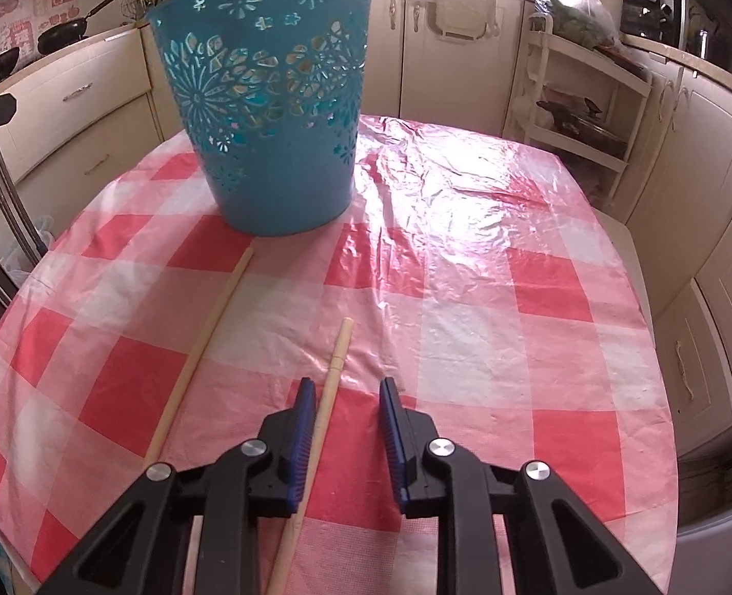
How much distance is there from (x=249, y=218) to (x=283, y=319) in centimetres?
7.6

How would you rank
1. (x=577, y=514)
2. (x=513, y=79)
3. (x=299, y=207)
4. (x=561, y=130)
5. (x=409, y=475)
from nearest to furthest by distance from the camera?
(x=577, y=514) → (x=409, y=475) → (x=299, y=207) → (x=561, y=130) → (x=513, y=79)

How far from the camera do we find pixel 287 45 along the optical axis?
0.105 metres

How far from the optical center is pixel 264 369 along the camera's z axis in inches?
5.35

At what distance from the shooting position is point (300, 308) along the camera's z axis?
0.159 metres

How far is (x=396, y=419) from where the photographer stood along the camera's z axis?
9.3 cm

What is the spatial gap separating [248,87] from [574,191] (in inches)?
12.04

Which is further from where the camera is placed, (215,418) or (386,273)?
(386,273)

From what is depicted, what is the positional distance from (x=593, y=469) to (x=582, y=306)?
0.102 meters

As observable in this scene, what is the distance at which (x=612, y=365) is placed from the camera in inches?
5.36

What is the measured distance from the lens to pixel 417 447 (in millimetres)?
80

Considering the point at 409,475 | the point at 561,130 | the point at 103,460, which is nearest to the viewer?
the point at 409,475

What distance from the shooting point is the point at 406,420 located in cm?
9.1

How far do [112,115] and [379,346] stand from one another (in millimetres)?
1439

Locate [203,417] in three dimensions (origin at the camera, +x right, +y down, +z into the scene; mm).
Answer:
(-70, 52, 117)

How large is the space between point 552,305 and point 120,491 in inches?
9.68

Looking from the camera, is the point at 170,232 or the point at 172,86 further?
the point at 170,232

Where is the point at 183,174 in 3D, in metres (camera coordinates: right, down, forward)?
(-0.178, -0.124, 0.258)

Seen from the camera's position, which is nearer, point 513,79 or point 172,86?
point 172,86

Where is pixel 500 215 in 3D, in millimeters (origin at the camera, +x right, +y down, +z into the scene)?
(103, -63, 222)

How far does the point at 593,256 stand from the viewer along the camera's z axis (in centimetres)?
19.7

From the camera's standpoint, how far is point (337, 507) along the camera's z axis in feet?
0.321

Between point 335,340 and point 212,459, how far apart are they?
7.9 centimetres
